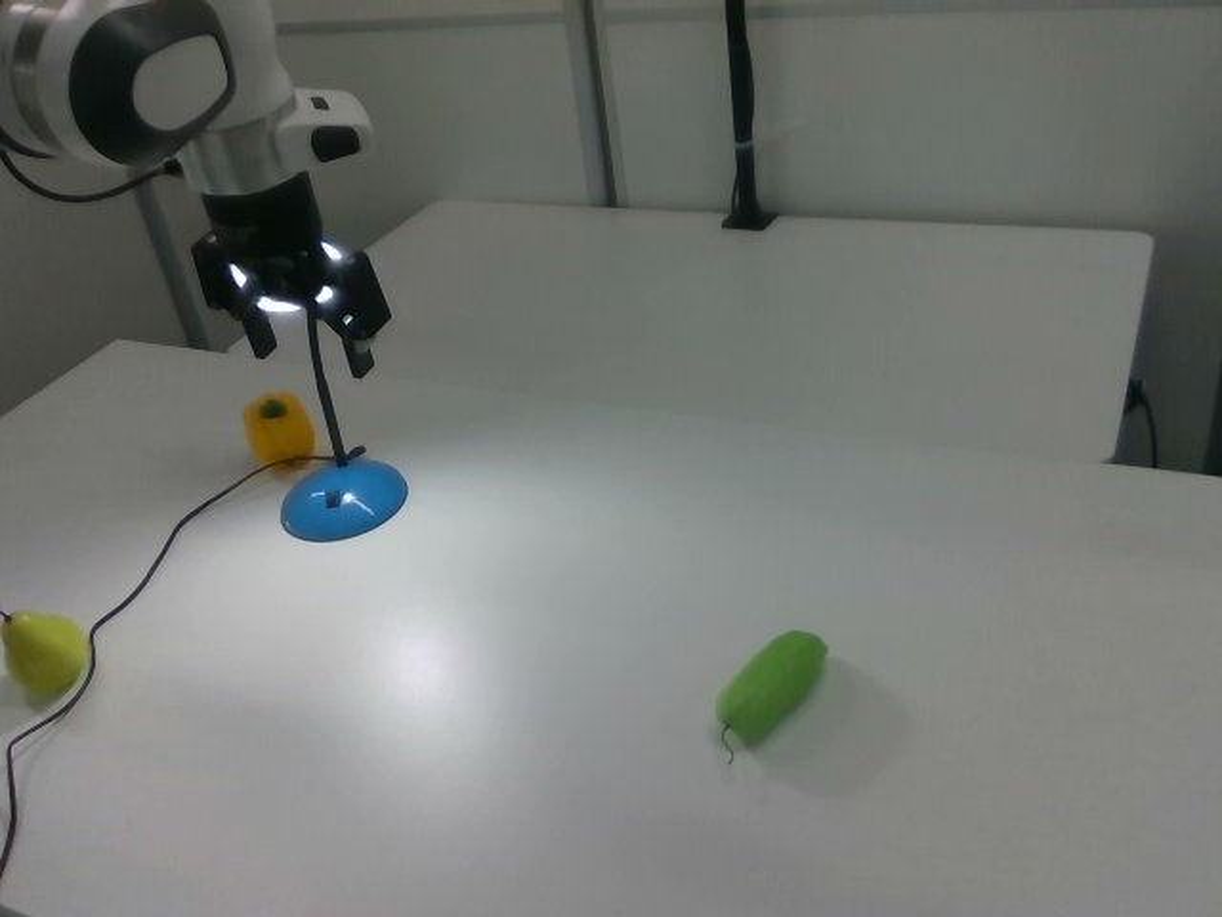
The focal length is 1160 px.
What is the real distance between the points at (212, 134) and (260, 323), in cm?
20.0
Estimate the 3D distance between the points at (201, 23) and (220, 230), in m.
0.162
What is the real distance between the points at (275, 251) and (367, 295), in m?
0.071
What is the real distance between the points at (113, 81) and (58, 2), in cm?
6.1
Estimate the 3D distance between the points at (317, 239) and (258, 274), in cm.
5.5
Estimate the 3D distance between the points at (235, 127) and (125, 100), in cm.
10.4
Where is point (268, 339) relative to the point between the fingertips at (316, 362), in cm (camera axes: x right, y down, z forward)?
-4.0, -1.9, 0.9
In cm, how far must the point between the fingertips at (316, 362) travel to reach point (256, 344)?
4.8
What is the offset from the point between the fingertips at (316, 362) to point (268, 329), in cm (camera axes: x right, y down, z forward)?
-4.0, -2.6, 0.7
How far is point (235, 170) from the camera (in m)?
0.761
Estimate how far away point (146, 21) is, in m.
0.651
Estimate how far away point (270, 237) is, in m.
0.803
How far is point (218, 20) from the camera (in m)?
0.702
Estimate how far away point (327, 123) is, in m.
0.776
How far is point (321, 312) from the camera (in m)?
0.849
